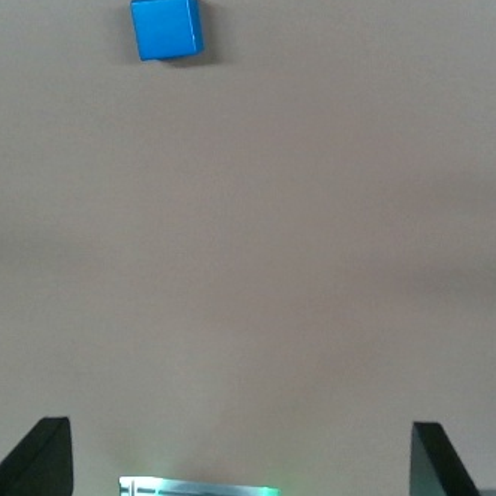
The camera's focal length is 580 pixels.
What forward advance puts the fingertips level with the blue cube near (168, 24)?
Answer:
34 cm
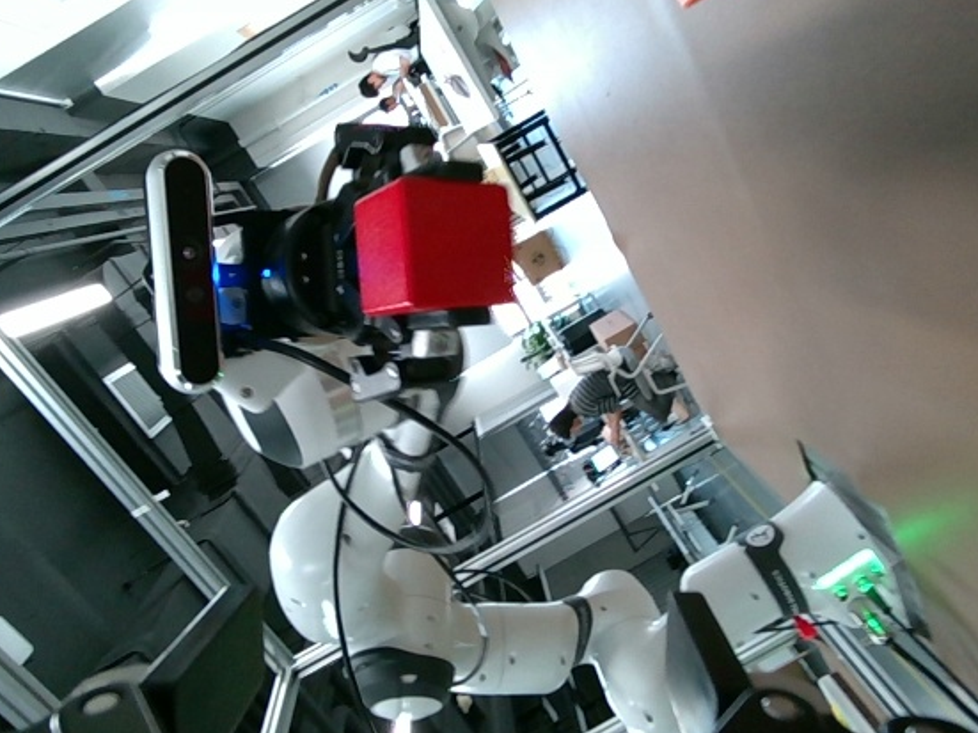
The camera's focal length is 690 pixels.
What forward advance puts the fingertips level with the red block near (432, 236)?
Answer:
12 cm
